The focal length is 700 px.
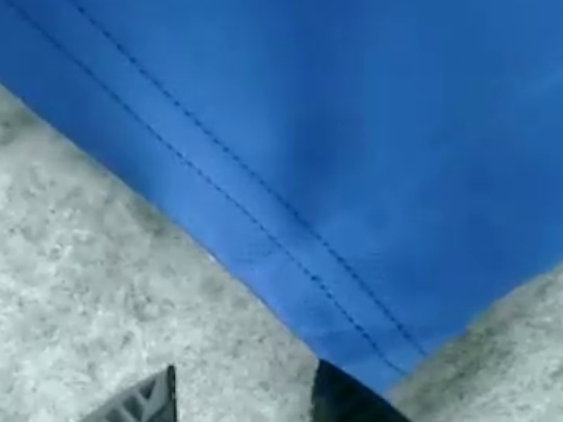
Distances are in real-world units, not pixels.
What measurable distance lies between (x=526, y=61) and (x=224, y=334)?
84 millimetres

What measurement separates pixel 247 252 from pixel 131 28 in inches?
2.04

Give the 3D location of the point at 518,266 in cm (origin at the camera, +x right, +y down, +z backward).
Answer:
(5.5, 1.3, -16.8)

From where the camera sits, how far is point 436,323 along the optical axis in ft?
0.565

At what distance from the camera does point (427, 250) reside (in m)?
0.158

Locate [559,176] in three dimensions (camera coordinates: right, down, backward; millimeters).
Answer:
(58, -7, -155)

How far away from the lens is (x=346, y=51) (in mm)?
125

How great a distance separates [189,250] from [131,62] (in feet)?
0.146

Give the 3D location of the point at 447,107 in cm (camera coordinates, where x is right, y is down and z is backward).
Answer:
(3.1, -1.9, -13.8)

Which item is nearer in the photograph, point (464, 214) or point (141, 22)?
point (141, 22)

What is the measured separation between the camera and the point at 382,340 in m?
0.169

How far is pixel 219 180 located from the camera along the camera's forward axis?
13.4cm

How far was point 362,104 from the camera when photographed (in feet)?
0.436

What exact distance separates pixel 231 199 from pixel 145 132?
22mm

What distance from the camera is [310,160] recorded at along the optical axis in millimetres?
138

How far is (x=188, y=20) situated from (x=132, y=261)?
5.3 centimetres

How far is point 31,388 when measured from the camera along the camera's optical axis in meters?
0.160

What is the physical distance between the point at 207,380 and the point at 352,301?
4.1 cm

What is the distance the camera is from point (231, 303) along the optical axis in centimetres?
15.6
